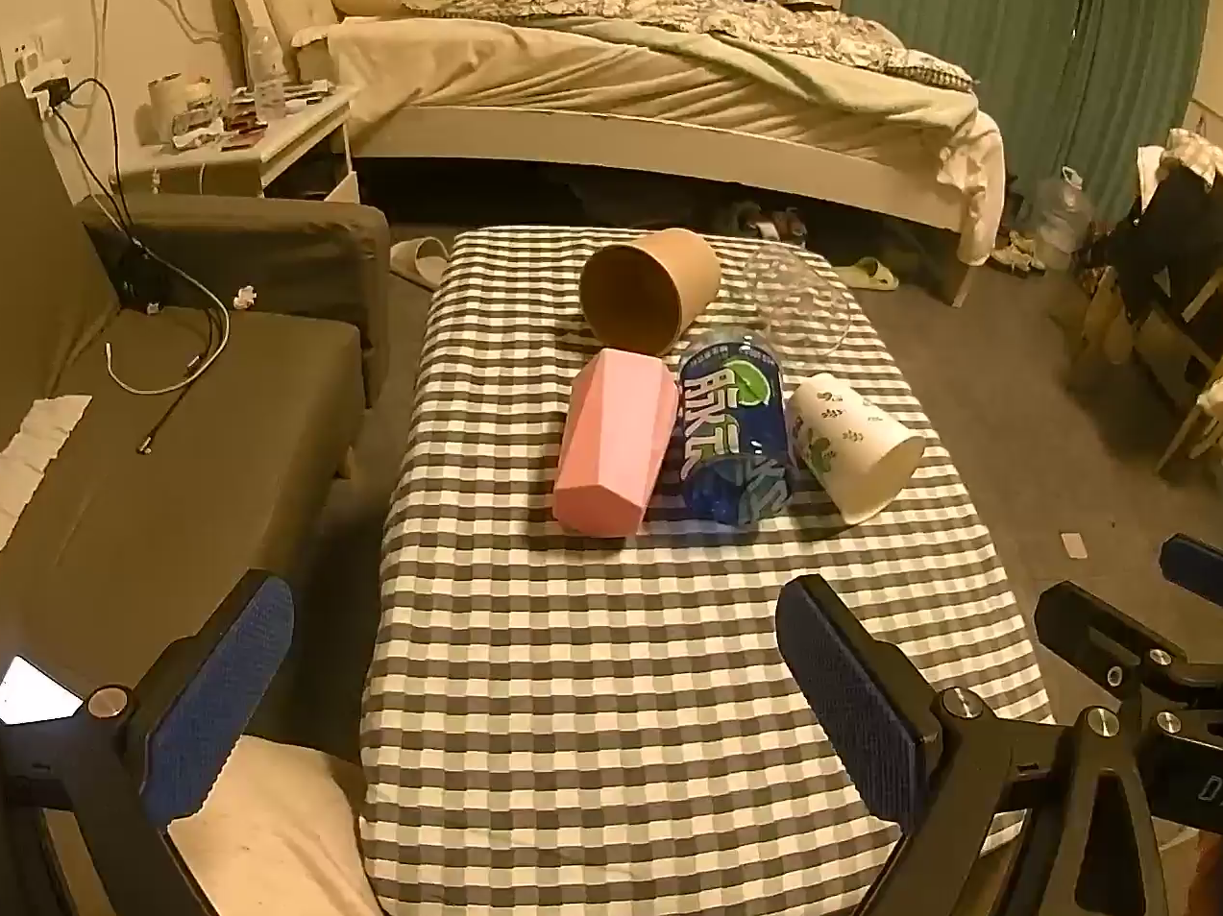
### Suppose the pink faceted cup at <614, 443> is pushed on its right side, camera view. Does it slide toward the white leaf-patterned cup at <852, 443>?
no

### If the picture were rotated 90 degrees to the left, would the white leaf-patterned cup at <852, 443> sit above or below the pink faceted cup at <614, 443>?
above

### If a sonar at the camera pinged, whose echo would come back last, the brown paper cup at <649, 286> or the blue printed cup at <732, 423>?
the brown paper cup

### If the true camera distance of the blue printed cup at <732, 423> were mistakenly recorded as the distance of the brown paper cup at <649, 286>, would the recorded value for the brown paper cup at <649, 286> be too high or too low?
too low

